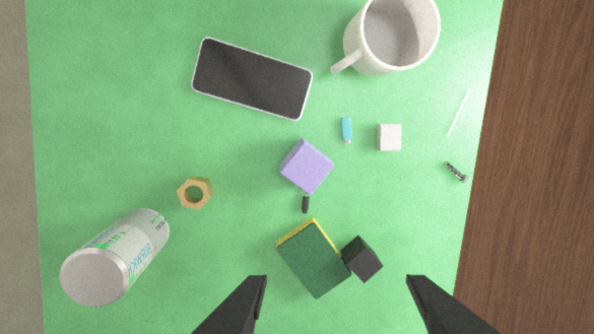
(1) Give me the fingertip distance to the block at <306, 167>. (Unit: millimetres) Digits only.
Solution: 244
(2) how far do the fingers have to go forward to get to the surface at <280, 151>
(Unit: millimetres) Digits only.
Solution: 290
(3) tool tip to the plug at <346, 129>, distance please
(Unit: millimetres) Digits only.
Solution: 298
